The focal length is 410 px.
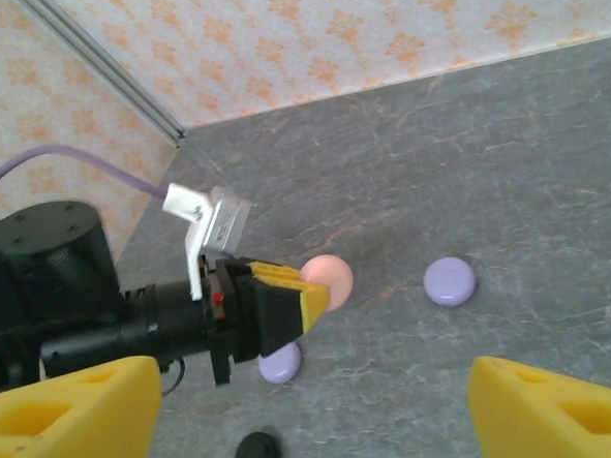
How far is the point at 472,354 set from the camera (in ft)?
1.183

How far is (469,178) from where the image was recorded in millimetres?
460

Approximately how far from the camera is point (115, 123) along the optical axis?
2.778 ft

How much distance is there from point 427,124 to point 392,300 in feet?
0.826

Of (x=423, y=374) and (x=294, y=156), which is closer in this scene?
(x=423, y=374)

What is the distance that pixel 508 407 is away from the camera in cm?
7.6

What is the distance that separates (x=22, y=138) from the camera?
2.328ft

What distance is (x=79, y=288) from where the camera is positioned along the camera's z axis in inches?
9.59

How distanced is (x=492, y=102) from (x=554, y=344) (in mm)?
307

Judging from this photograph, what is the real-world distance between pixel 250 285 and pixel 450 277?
205mm

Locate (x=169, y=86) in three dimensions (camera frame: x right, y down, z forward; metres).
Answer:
(-0.284, -0.297, 0.838)

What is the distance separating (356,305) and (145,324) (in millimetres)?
240

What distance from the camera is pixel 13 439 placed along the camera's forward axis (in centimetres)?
6.0

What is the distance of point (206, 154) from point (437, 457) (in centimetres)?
64.9

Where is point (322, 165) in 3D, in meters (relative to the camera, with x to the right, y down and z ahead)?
(0.025, -0.094, 0.601)

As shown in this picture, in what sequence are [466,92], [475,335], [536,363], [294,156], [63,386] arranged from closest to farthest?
[63,386] < [536,363] < [475,335] < [466,92] < [294,156]

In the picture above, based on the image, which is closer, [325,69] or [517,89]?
[517,89]

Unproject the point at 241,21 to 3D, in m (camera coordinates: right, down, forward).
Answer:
(-0.103, -0.333, 0.640)

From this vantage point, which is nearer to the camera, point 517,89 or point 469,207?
point 469,207

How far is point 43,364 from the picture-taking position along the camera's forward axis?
255 millimetres

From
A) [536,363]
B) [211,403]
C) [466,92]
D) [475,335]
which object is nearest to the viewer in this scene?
[536,363]

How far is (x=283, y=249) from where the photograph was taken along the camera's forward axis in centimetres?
55.0

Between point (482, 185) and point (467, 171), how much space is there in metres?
0.029
